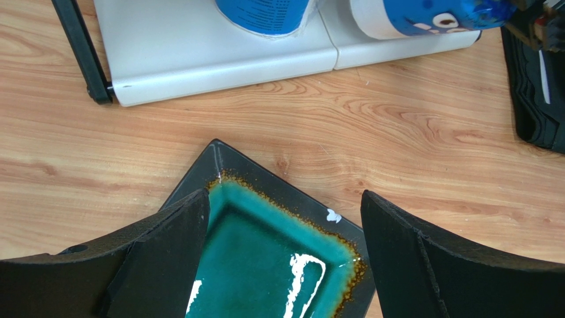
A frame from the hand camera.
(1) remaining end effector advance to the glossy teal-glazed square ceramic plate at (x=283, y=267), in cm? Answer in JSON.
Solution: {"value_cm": 1.5}
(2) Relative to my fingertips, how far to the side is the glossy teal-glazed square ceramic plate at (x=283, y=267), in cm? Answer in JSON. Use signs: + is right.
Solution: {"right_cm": -0.2}
